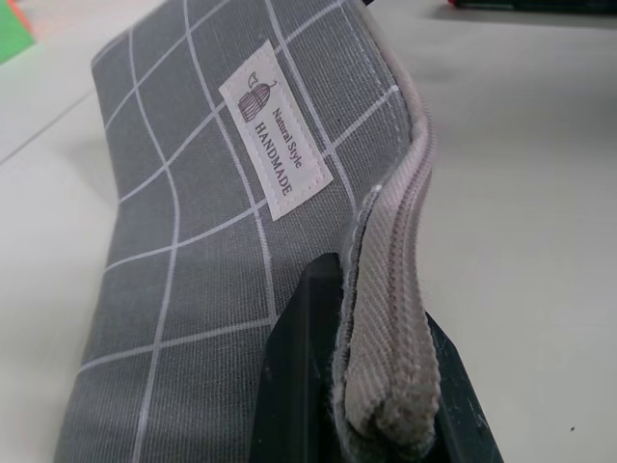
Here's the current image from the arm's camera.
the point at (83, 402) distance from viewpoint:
11 cm
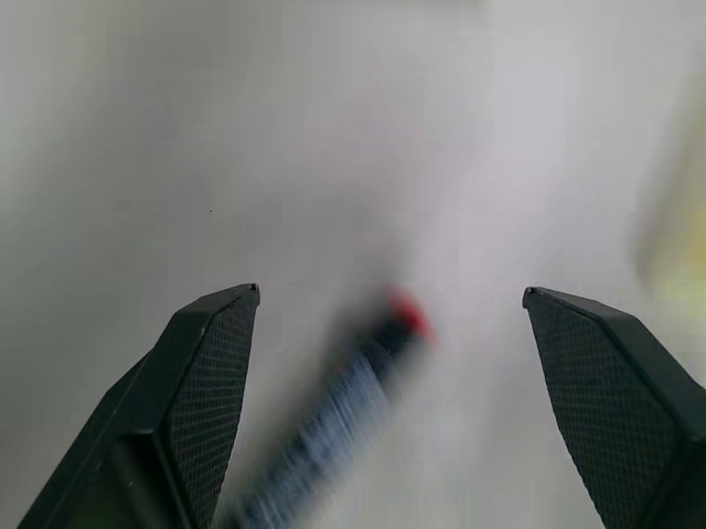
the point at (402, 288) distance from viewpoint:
15 cm
